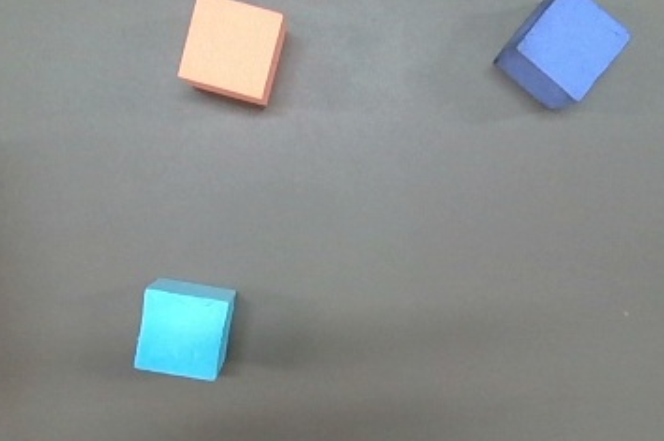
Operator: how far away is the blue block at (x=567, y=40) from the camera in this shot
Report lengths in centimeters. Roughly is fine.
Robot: Roughly 50 cm.
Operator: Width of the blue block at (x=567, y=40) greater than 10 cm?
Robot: Nope.
